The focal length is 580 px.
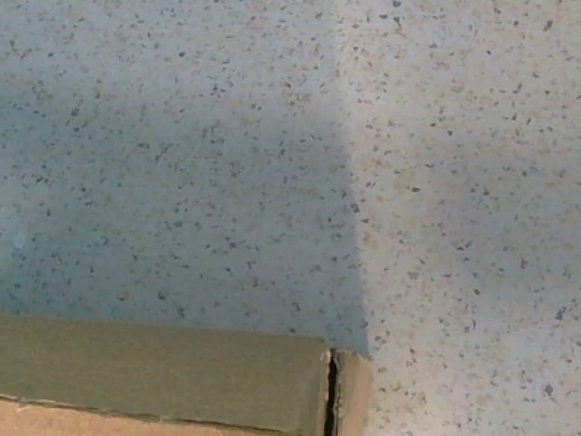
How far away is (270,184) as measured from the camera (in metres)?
0.27

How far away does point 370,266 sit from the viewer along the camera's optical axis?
254 mm

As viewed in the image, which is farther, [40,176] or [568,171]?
[40,176]

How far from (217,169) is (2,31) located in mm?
154

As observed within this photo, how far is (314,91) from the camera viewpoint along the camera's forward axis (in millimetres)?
282

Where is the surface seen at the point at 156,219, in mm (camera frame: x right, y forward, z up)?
(-64, 277, -1)

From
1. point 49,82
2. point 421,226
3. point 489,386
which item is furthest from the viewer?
point 49,82

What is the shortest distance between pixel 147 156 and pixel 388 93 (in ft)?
0.40

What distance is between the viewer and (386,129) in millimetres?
270

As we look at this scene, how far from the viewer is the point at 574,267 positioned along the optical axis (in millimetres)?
239

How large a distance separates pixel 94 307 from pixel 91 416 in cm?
18.8

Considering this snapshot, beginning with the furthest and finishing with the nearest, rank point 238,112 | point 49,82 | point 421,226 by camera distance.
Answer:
point 49,82 → point 238,112 → point 421,226

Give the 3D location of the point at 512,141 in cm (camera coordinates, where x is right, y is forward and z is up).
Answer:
(10.0, 25.9, 3.4)

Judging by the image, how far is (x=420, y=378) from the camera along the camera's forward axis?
237 millimetres

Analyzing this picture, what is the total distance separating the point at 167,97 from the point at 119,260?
85 mm

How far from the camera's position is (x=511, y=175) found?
255 mm

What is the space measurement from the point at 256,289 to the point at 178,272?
38 mm

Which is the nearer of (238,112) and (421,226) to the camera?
(421,226)

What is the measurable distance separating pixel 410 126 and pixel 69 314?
183mm

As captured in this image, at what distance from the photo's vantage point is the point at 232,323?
0.26 m

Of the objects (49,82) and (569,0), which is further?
(49,82)

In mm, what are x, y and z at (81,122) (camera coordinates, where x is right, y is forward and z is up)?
(-107, 299, 49)

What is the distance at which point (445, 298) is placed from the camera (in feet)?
0.80
